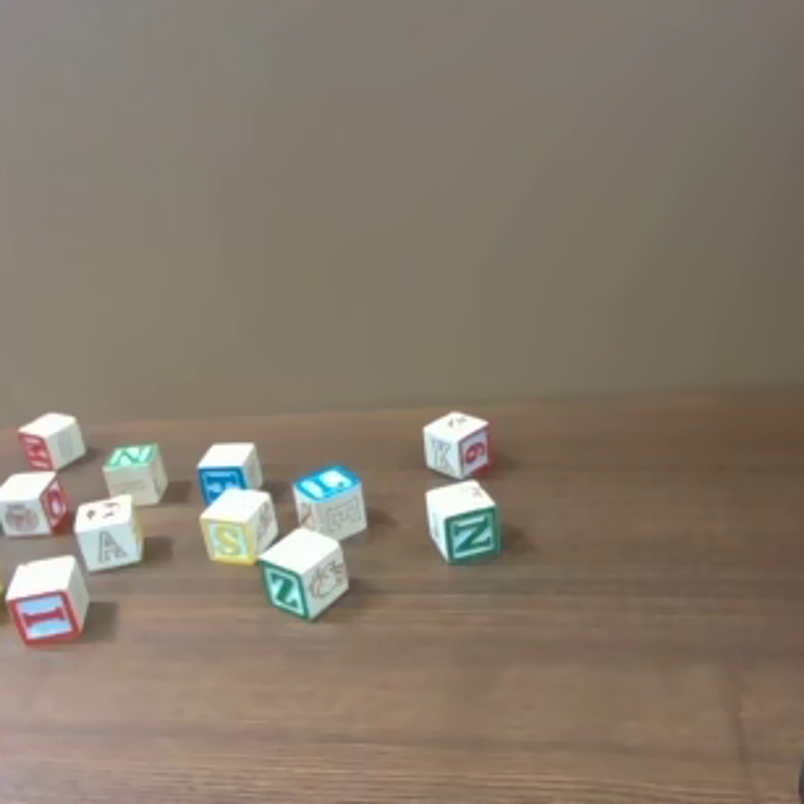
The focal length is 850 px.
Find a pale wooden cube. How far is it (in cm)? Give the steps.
Pixel: (237, 522)
Endpoints: (239, 488), (239, 564)
Size in the image = 564 - 488 = 76 px
Actual size ≈ 4.2 cm
Distance from the camera = focal length × actual size / size in the image = 850 × 4.2 / 76 = 47.0 cm
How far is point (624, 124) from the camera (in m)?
0.547
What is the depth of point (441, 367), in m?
0.637
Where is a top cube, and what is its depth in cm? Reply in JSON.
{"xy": [459, 433], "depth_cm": 52.3}
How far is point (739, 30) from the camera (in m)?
0.515
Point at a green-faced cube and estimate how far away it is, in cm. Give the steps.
Pixel: (464, 525)
Endpoints: (458, 483), (469, 561)
Size in the image = √((469 - 458)² + (561 - 483)²) = 79 px
Actual size ≈ 4.2 cm
Distance from the camera = focal length × actual size / size in the image = 850 × 4.2 / 79 = 45.2 cm
